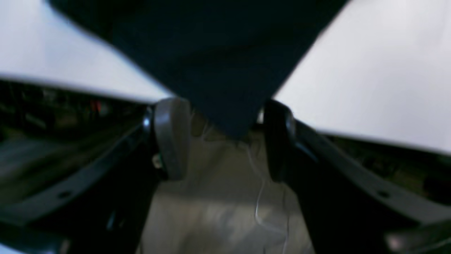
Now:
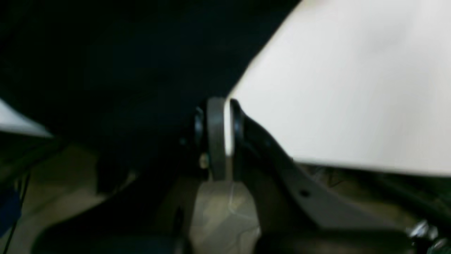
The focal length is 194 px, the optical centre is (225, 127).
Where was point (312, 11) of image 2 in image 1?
[376, 9]
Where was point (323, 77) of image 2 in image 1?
[385, 64]
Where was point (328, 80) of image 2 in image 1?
[390, 67]
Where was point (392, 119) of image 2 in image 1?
[447, 104]
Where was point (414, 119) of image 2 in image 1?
out of view
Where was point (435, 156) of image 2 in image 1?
out of view
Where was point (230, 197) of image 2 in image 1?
[256, 208]
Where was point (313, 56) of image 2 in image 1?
[377, 46]
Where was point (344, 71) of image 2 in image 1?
[403, 59]
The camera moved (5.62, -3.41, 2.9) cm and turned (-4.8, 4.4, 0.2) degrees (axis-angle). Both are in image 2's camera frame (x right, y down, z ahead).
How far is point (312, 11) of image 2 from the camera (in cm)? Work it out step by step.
In image 1: (376, 9)
Lens distortion: small
With the camera's turn undone = (376, 9) rotated by (4.8, -4.4, -0.2) degrees = (360, -7)
Shift in x = 360 - 312 = 48 px
Pixels from centre = 360 - 225 = 135 px
Depth = (focal length * move right - pixels from centre * move ahead) / shift = (194 * 5.62 - 135 * 2.9) / 48 = (1090.28 - 391.5) / 48 = 698.78 / 48 = 14.6 cm
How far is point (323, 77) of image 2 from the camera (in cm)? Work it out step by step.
In image 1: (385, 64)
Lens distortion: small
With the camera's turn undone = (385, 64) rotated by (4.8, -4.4, -0.2) degrees = (365, 49)
Shift in x = 365 - 323 = 42 px
Pixels from centre = 365 - 225 = 140 px
Depth = (focal length * move right - pixels from centre * move ahead) / shift = (194 * 5.62 - 140 * 2.9) / 42 = (1090.28 - 406) / 42 = 684.28 / 42 = 16.3 cm
